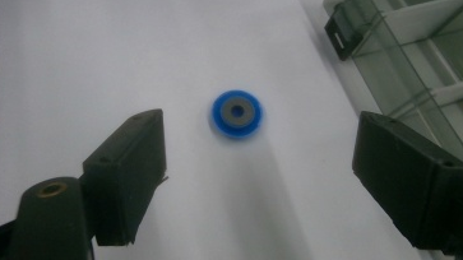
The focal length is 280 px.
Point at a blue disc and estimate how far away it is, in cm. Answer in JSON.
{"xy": [237, 112], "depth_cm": 16.0}
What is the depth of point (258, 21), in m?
0.19
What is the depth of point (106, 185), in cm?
6.3
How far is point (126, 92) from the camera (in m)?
0.17
